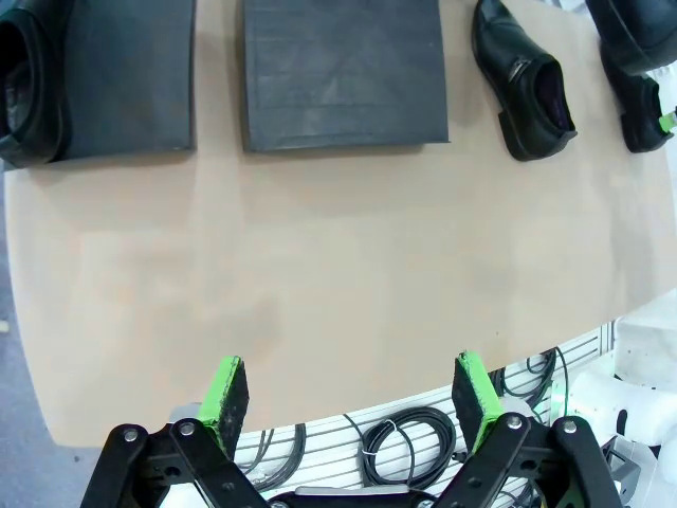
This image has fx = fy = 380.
Prompt: Need the farther of point <590, 203> and point <63, 352> from the camera.
Response: point <590, 203>

Prompt: Where along the depth axis is point <600, 372>, counting from the camera? (in metres)
Response: 0.701 metres

Prompt: Distance of point <292, 397> from the lens? (in metres)
Response: 0.415 metres

Prompt: Next: point <117, 372> or point <462, 182>, which is closer to the camera?
Response: point <117, 372>

Prompt: Point <117, 372> is how far from point <600, 372>? (in metres)
Response: 0.920 metres

Prompt: I'm wondering how far point <590, 203> is from point <292, 397>. (in metres)
Response: 0.546 metres

